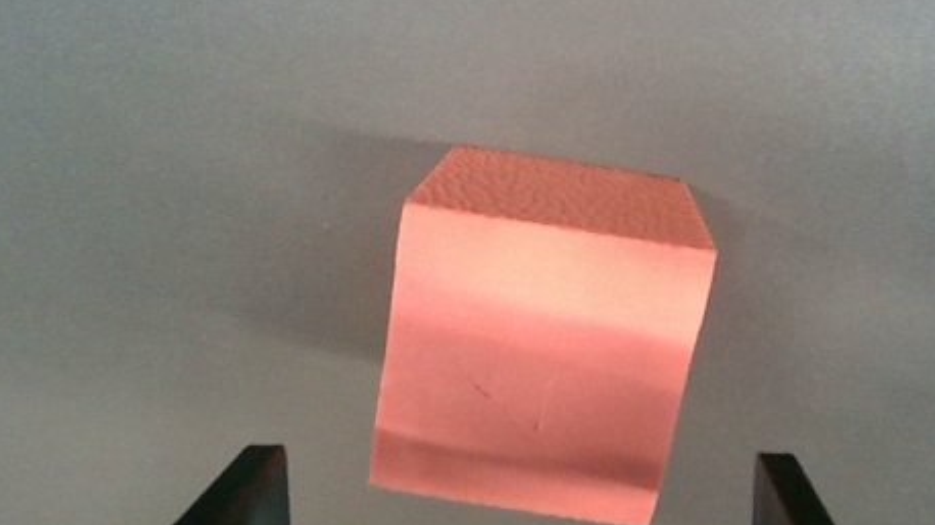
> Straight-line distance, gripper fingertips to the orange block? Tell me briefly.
The distance from the fingertips to the orange block is 4.9 cm.
